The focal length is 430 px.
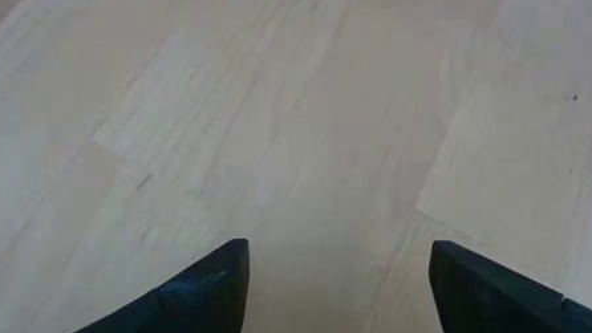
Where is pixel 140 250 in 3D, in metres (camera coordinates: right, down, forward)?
(-0.043, 0.023, 0.116)

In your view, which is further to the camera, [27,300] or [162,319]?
[27,300]

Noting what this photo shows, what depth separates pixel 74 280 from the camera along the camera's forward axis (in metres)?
0.111

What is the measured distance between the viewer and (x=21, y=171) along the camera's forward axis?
0.391 ft

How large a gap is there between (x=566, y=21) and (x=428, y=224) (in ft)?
0.331

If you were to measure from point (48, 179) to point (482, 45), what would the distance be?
148 millimetres

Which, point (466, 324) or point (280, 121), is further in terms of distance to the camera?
point (280, 121)

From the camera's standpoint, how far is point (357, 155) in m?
0.134

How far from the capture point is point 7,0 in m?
0.137

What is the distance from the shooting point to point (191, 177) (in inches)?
4.92

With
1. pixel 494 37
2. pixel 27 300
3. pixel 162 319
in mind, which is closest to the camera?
pixel 162 319

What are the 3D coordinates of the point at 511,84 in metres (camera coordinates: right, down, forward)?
(0.075, -0.028, 0.151)

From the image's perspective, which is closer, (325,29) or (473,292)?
(473,292)

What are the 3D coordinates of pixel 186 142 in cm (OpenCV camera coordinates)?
(-3.3, -0.7, 12.8)

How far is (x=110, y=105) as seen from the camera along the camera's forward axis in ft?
0.424

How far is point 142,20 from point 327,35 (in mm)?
61

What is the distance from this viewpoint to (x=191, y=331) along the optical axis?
64 mm

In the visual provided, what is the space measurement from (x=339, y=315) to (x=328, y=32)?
9.2 cm

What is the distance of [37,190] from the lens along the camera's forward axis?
0.118 metres

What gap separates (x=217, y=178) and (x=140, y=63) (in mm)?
45

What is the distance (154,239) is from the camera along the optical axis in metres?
0.117

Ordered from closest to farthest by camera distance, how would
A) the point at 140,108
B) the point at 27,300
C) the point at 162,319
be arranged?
the point at 162,319 → the point at 27,300 → the point at 140,108
